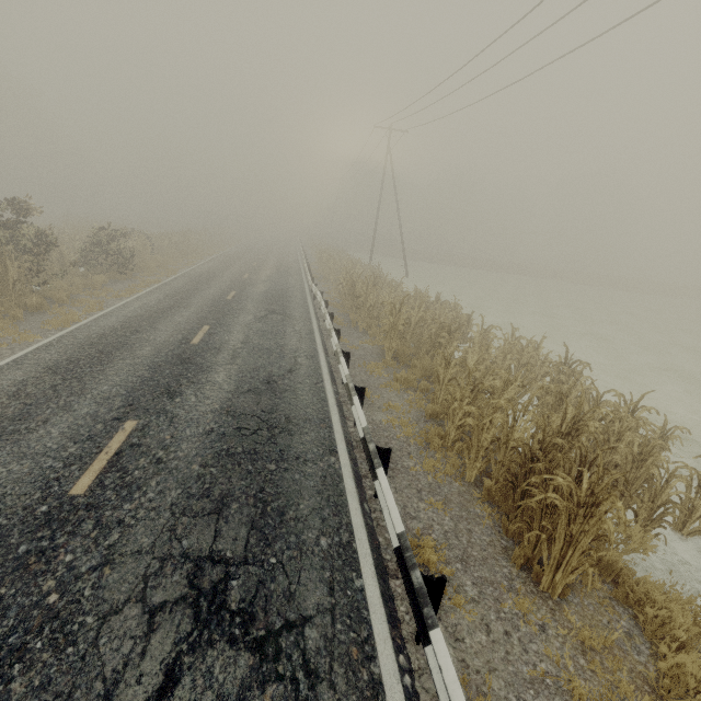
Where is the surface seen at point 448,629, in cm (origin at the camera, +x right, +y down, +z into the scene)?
(105, 298, 374)

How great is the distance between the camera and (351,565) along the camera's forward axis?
13.6 ft

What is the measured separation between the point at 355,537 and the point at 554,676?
237 centimetres

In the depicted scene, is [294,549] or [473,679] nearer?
[473,679]

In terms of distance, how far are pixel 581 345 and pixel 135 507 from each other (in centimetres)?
2107

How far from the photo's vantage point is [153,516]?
4.33 m

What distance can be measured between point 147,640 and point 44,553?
162 centimetres

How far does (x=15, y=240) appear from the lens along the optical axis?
1285 cm

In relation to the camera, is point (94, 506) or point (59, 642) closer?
point (59, 642)

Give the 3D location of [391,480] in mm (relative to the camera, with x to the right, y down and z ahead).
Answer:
(690, 2180, 5887)

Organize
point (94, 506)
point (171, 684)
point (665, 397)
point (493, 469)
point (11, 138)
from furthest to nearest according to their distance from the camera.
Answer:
point (11, 138)
point (665, 397)
point (493, 469)
point (94, 506)
point (171, 684)

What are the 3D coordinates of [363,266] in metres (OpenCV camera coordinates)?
(0.97, -6.45, 26.98)

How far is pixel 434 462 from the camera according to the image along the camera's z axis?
20.9 ft

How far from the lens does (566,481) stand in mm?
3871

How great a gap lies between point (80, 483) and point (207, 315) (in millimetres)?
8593

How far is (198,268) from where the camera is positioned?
882 inches

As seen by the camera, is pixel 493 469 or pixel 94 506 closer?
pixel 94 506

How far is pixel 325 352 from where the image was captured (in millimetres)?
11016

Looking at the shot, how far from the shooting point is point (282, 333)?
11.9m

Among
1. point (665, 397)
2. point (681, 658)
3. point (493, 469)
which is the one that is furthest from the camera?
point (665, 397)
